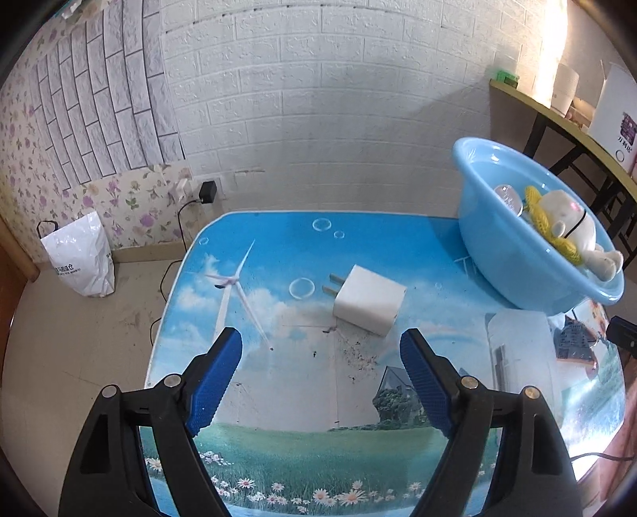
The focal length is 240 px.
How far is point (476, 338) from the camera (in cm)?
17.0
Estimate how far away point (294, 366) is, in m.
0.160
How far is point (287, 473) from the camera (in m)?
0.111
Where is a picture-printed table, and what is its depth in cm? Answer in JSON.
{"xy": [303, 402], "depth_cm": 14.4}
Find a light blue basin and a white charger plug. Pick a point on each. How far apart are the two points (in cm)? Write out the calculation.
Light blue basin: at (514, 255), depth ≈ 14.9 cm
White charger plug: at (370, 300), depth ≈ 16.7 cm
Difference across the image ≈ 12.3 cm
Depth difference = 16.7 − 14.9 = 1.8 cm
Total distance = √(difference across the image² + depth difference²) = √(12.3² + 1.8²) = 12.4 cm
